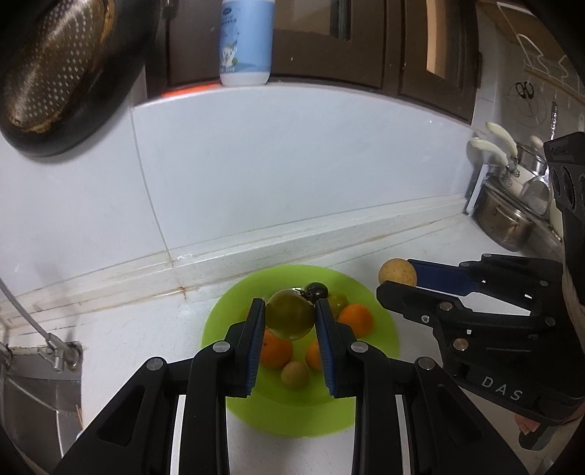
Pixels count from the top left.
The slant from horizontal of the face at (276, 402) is 19°.
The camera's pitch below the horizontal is 38°.
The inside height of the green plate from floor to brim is 1.6 cm.
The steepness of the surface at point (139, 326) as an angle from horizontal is 0°.
